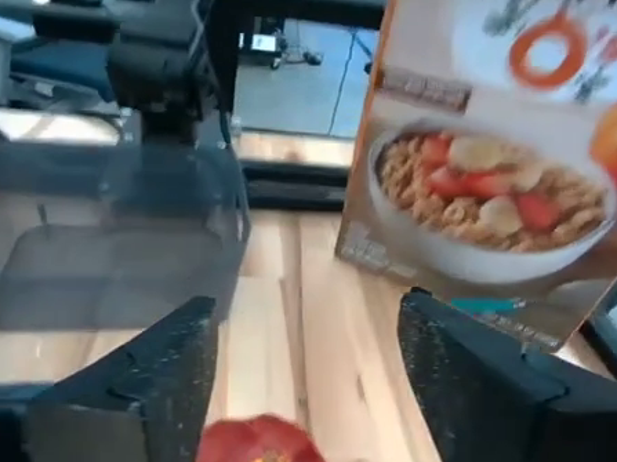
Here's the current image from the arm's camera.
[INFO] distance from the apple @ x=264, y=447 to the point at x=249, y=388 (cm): 11.4
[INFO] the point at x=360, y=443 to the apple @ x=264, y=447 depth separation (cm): 9.5
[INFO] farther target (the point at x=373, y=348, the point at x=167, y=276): point at x=373, y=348
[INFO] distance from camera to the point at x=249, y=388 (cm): 29.5
